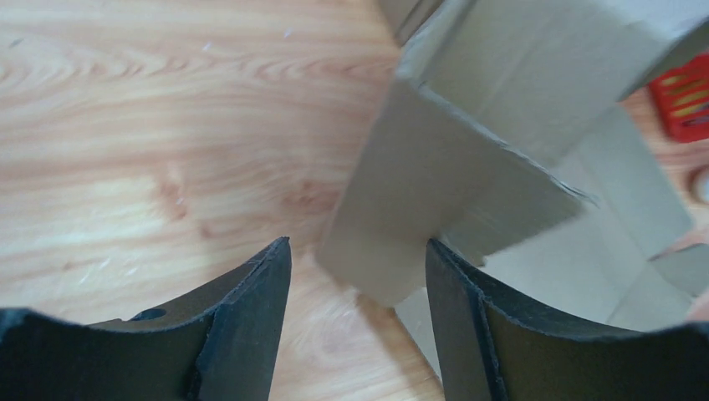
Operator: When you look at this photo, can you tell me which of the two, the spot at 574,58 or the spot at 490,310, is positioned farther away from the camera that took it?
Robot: The spot at 574,58
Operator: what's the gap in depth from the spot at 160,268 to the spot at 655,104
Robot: 0.242 m
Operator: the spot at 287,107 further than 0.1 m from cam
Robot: Yes
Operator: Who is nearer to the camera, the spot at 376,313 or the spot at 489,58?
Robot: The spot at 489,58
